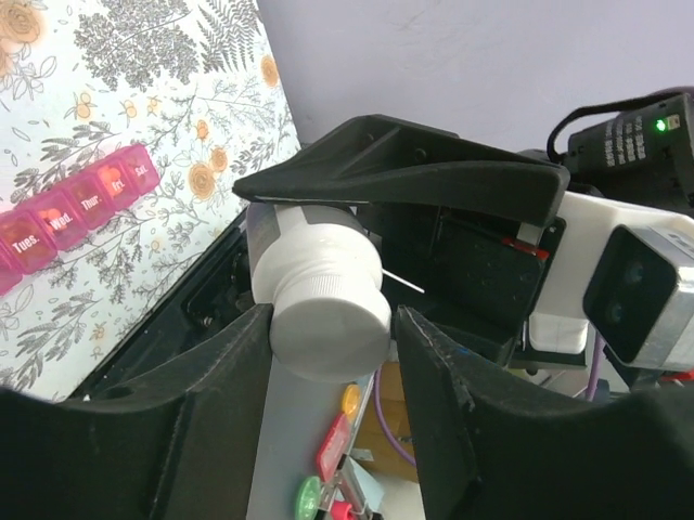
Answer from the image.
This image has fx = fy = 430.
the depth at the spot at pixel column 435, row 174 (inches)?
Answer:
6.4 inches
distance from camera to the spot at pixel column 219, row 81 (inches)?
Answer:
19.2 inches
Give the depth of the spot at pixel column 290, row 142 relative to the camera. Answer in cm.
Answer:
63.7 centimetres
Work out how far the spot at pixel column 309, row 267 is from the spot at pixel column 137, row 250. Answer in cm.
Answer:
30.5 centimetres
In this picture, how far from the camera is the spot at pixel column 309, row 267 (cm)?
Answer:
14.0 centimetres
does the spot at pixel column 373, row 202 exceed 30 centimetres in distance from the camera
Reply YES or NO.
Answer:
NO
